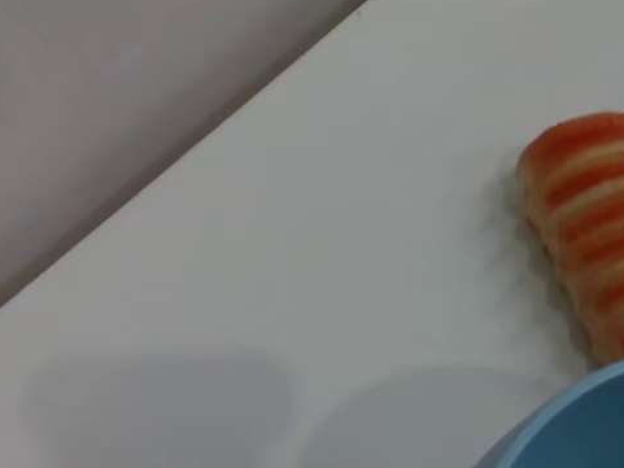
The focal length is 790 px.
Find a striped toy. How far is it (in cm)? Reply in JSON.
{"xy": [596, 219], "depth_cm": 29.7}
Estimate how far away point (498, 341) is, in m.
0.313
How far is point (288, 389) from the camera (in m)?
0.310
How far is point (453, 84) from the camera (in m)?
0.375
